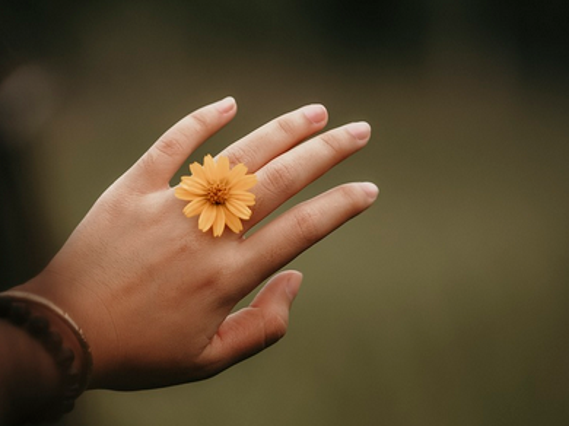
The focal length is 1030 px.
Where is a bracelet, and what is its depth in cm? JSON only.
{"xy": [48, 339], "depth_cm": 49.4}
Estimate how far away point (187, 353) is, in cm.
56.9
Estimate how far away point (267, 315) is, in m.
0.604
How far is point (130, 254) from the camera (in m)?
0.566
